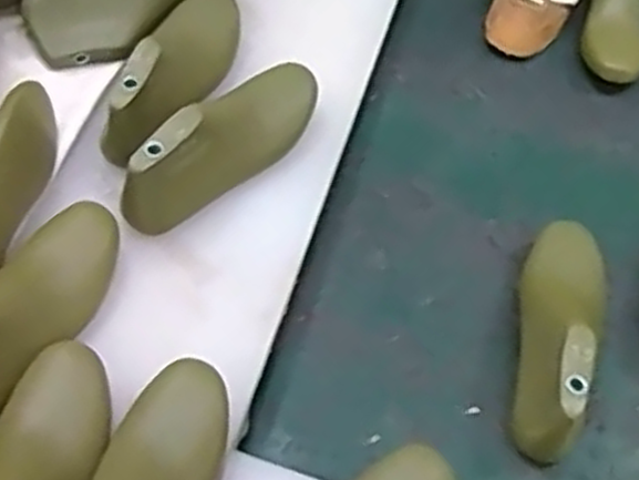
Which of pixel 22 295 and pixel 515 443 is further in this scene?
pixel 515 443

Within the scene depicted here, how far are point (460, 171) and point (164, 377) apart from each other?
408mm

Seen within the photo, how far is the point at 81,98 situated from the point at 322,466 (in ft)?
1.330

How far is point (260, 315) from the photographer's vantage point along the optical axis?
692mm

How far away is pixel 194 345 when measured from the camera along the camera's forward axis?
0.667m

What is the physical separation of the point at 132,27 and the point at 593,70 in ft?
1.658

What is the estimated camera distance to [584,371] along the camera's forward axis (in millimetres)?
657

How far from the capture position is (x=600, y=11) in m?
0.974

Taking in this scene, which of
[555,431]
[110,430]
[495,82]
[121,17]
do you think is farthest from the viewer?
[495,82]

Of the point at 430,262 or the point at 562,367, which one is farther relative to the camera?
the point at 430,262

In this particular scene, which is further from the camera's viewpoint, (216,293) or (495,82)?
(495,82)

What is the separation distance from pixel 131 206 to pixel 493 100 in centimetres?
45.0

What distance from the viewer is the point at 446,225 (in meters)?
0.823

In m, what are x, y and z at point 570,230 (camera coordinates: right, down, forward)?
(0.229, -0.009, 0.786)

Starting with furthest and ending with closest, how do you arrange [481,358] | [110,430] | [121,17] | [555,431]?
1. [121,17]
2. [481,358]
3. [555,431]
4. [110,430]

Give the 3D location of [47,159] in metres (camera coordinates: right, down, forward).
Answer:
(-0.235, -0.070, 0.711)

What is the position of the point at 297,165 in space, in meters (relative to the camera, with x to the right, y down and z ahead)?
(-0.020, -0.067, 0.764)

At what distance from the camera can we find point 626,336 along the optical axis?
77.1 cm

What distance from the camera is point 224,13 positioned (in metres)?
0.830

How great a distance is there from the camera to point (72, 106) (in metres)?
0.780

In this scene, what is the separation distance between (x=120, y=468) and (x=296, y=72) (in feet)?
1.356

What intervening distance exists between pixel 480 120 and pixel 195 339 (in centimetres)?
42.2

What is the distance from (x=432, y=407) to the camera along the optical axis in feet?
2.318
